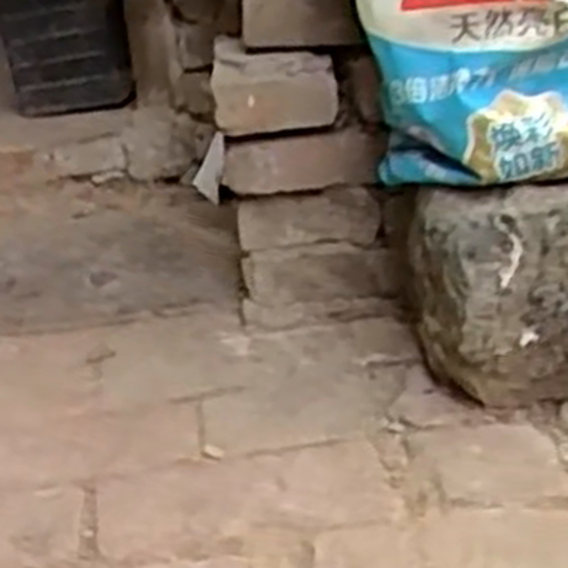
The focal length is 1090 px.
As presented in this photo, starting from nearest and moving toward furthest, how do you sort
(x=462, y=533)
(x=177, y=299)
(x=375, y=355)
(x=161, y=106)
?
(x=462, y=533) → (x=375, y=355) → (x=177, y=299) → (x=161, y=106)

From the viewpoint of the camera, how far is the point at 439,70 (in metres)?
0.853

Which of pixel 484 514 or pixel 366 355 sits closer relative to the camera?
pixel 484 514

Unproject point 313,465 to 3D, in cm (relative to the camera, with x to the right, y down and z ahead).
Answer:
(2.3, 14.2, 85.5)

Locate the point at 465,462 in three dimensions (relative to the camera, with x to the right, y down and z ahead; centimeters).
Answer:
(13.9, 13.7, 84.3)

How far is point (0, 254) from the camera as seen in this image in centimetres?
134.8

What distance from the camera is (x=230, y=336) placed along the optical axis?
109.4 cm

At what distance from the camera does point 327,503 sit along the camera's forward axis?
80.4 cm

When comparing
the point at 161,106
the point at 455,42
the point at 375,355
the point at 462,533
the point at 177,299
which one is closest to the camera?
the point at 462,533

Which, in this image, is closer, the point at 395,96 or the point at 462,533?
the point at 462,533

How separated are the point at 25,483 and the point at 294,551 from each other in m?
0.245

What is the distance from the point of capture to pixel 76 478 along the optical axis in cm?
87.4

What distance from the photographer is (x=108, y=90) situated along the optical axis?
5.114 ft

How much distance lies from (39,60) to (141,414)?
78.2cm

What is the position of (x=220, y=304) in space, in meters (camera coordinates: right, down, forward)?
(-0.068, 0.022, 1.157)

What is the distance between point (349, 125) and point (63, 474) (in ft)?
1.336

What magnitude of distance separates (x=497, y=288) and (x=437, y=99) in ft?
0.495

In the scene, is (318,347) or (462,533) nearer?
(462,533)

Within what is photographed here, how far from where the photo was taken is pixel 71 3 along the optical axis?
1507 mm

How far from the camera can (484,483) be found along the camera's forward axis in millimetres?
814

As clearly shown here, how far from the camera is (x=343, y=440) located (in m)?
0.887

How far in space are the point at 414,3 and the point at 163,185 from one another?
692mm

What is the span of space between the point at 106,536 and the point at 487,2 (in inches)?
18.86
